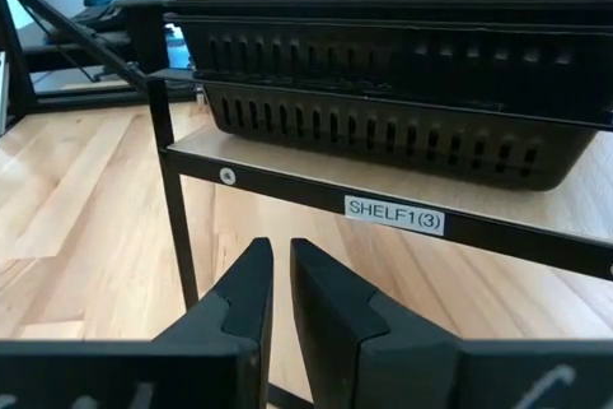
### How much do the fingers need to go left or right to get in line with the shelf plank at (600, 205)? Don't use digits.
right by ten centimetres

### if the hand moves 5 centimetres straight ahead, does it still fall short of the shelf plank at (600, 205)
no

